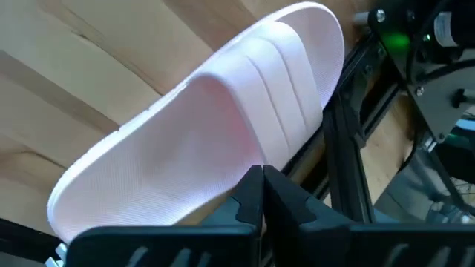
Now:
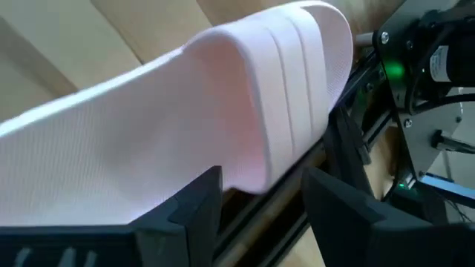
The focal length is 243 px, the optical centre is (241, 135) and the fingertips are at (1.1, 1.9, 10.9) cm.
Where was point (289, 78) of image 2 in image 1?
[274, 92]
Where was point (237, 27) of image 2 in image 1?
[220, 64]
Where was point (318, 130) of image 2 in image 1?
[313, 124]
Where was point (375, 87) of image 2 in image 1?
[374, 67]
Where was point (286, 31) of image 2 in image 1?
[265, 53]
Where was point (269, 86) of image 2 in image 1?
[255, 105]
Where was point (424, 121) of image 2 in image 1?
[440, 84]
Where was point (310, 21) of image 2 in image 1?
[289, 34]
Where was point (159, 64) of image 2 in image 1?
[171, 97]
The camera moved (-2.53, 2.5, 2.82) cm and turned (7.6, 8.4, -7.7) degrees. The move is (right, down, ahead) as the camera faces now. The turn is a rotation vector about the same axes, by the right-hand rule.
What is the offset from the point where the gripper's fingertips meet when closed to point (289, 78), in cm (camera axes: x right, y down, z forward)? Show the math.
Match in image 1: (274, 92)
Lens distortion: small
Corrected for the turn = (274, 92) rotated by (-7.6, -8.4, 7.7) degrees = (241, 127)
Parallax in y = 127 - 78 = 49 px
Pixels from centre = 127 - 135 = -8 px
Depth = (focal length * move down - pixels from centre * move ahead) / parallax = (243 * 2.5 - (-8) * 2.82) / 49 = (607.5 - (-22.56)) / 49 = 630.06 / 49 = 12.9 cm
Right of the camera = (x - centre x) * depth / focal length = (289 - 241) * 12.9 / 243 = 2.5 cm
Down from the camera = (y - centre y) * depth / focal length = (78 - 135) * 12.9 / 243 = -3.0 cm
Offset = (right, down, depth) - fingertips = (2.5, -3.0, 12.9) - (1.1, 1.9, 10.9) = (1.4, -4.9, 2.0) cm
Between the fingers? no
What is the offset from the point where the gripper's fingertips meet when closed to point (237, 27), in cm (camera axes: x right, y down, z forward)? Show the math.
Match in image 1: (220, 64)
Lens distortion: small
Corrected for the turn = (220, 64) rotated by (-7.6, -8.4, 7.7) degrees = (192, 92)
Parallax in y = 92 - 27 = 65 px
Pixels from centre = 92 - 135 = -43 px
Depth = (focal length * move down - pixels from centre * move ahead) / parallax = (243 * 2.5 - (-43) * 2.82) / 65 = (607.5 - (-121.26)) / 65 = 728.76 / 65 = 11.2 cm
Right of the camera = (x - centre x) * depth / focal length = (237 - 241) * 11.2 / 243 = -0.2 cm
Down from the camera = (y - centre y) * depth / focal length = (27 - 135) * 11.2 / 243 = -5.0 cm
Offset = (right, down, depth) - fingertips = (-0.2, -5.0, 11.2) - (1.1, 1.9, 10.9) = (-1.3, -6.9, 0.3) cm
Between the fingers? no
